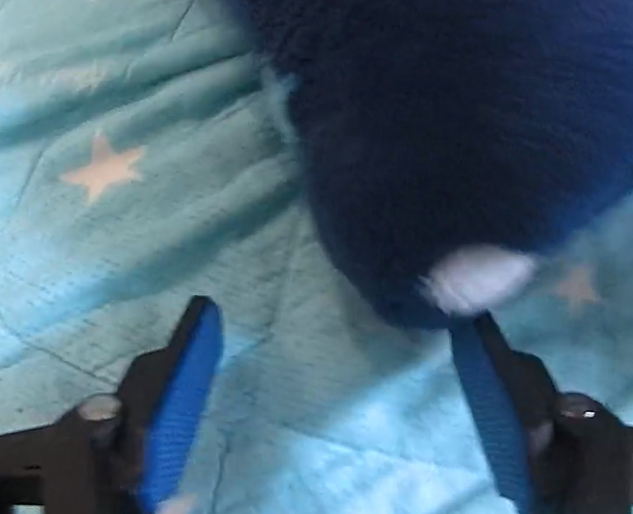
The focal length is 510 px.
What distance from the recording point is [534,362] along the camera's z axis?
9.2cm

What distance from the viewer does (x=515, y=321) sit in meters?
0.143

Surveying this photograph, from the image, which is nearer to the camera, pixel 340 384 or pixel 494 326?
pixel 494 326

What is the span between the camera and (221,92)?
7.27 inches

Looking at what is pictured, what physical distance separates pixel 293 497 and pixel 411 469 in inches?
1.22

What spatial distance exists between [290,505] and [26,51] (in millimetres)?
216

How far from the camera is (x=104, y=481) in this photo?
69mm

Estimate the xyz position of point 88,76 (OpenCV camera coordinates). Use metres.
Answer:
(-0.098, -0.073, 0.190)

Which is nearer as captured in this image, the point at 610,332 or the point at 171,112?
the point at 610,332

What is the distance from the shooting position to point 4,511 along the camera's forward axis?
0.069m

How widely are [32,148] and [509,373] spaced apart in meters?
0.181

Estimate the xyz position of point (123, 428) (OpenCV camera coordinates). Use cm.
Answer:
(-3.3, 3.0, 7.9)

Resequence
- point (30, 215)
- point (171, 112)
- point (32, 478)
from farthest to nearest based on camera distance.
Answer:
point (171, 112)
point (30, 215)
point (32, 478)

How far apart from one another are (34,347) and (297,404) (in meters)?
0.083

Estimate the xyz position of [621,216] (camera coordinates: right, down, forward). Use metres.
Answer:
(0.110, -0.011, 0.161)

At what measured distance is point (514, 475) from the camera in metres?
0.076

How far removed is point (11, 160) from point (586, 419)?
0.660ft

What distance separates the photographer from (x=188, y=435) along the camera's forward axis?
0.309 feet

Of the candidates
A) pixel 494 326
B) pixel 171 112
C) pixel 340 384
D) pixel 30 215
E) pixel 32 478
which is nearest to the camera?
pixel 32 478

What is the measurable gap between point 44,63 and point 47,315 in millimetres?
120

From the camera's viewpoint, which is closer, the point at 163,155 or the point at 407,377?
the point at 407,377

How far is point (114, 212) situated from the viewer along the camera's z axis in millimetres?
161

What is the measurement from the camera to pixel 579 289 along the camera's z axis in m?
0.148
